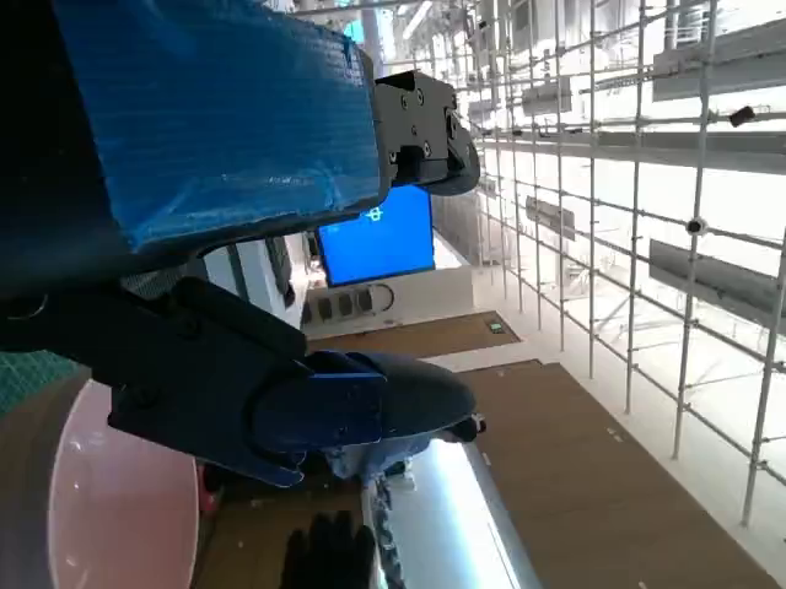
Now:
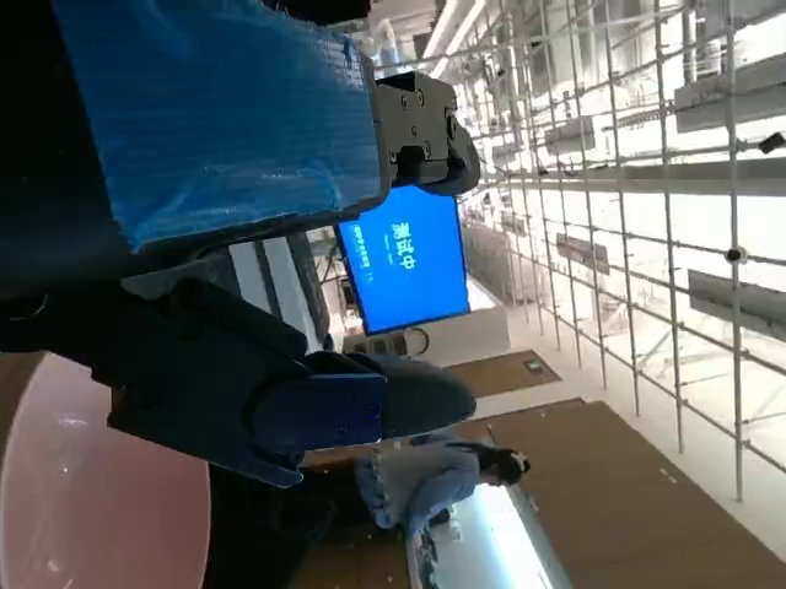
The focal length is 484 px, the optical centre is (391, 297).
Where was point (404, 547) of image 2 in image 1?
[359, 497]
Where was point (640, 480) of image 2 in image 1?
[588, 438]
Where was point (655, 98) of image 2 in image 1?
[634, 63]
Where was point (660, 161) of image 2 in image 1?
[633, 128]
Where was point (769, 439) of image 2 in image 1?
[708, 403]
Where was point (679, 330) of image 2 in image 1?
[636, 298]
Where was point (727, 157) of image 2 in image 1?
[698, 128]
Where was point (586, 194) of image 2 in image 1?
[558, 158]
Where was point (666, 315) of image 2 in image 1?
[625, 283]
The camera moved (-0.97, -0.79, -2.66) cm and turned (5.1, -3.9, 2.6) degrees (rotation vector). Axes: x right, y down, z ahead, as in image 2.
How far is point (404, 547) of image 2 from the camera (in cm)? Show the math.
Match in image 1: (359, 497)
Lens distortion: small
With the camera's turn undone = (359, 497) rotated by (-5.1, 3.9, -2.6) degrees = (402, 550)
Disparity in y = 550 − 547 = 3 px, too small to triangulate
Estimated depth ≈ 258.8 cm
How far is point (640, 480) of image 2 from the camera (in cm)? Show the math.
Match in image 1: (588, 438)
Lens distortion: small
With the camera's turn undone = (588, 438) rotated by (-5.1, 3.9, -2.6) degrees = (642, 481)
Disparity in x = 642 − 640 = 2 px, too small to triangulate
Estimated depth ≈ 274.5 cm
